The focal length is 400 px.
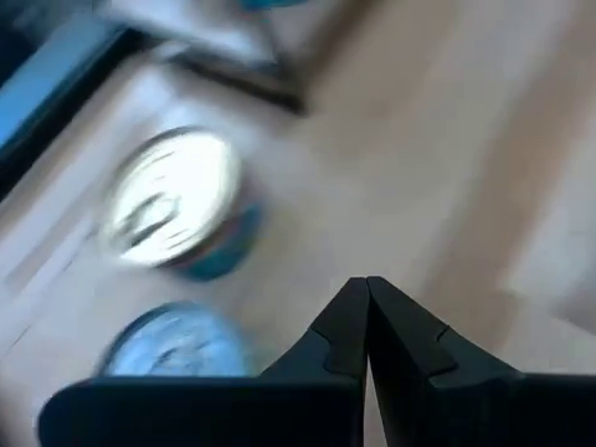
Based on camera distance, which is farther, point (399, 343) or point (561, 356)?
point (561, 356)

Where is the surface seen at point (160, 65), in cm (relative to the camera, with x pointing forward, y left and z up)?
(34.8, 11.4, 13.3)

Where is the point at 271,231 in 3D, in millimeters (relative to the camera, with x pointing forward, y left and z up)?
(237, 15, -5)

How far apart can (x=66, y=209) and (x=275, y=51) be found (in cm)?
19.9

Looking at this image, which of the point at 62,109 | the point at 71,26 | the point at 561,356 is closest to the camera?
the point at 561,356

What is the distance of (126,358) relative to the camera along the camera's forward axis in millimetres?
196

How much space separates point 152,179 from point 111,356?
0.308 feet

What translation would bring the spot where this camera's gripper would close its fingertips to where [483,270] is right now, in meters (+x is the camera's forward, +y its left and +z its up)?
(0.075, -0.068, -0.002)

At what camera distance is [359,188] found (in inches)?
8.94

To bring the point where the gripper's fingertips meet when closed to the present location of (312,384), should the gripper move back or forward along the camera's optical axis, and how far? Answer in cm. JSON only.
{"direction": "back", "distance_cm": 7.4}

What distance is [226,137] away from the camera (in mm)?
283

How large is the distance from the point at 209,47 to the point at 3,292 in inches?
8.82

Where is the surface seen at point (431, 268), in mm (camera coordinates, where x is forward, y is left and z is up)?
(193, -66, -22)

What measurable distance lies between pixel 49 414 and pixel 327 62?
277 mm

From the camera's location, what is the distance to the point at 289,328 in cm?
20.8

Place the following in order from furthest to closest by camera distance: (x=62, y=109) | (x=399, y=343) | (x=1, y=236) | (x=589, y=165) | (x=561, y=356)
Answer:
(x=62, y=109)
(x=1, y=236)
(x=589, y=165)
(x=561, y=356)
(x=399, y=343)

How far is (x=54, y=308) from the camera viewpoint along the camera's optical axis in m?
0.276

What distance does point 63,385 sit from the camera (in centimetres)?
24.7

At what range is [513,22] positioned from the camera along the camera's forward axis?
23.5 centimetres

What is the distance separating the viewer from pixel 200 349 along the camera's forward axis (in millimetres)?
185

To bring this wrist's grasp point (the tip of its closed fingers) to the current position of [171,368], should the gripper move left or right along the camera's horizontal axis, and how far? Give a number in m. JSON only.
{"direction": "left", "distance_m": 0.076}

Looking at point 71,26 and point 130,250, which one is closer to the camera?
point 130,250

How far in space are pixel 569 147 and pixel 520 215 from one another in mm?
45

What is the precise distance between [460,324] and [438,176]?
0.260ft

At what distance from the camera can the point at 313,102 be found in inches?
10.52

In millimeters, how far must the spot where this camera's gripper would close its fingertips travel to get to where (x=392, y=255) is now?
100

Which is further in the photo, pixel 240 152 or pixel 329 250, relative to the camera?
pixel 240 152
